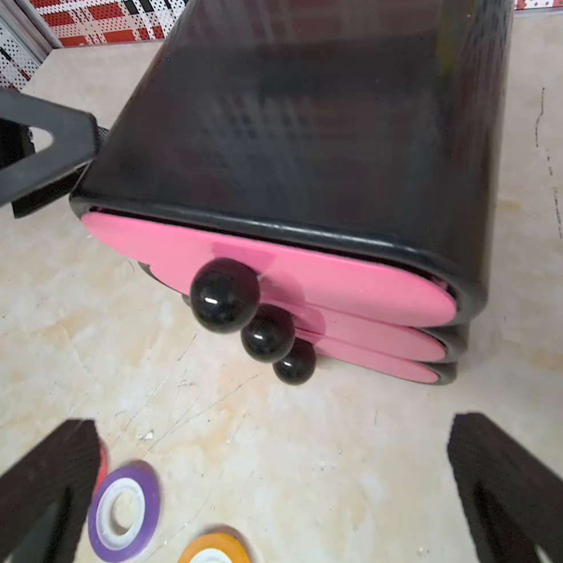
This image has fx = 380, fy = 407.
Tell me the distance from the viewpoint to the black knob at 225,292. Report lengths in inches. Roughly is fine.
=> ~6 in
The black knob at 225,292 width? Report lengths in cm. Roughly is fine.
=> ~3 cm
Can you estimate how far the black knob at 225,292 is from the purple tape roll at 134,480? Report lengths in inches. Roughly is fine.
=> ~9 in
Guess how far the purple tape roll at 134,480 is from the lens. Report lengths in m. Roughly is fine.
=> ~0.29 m
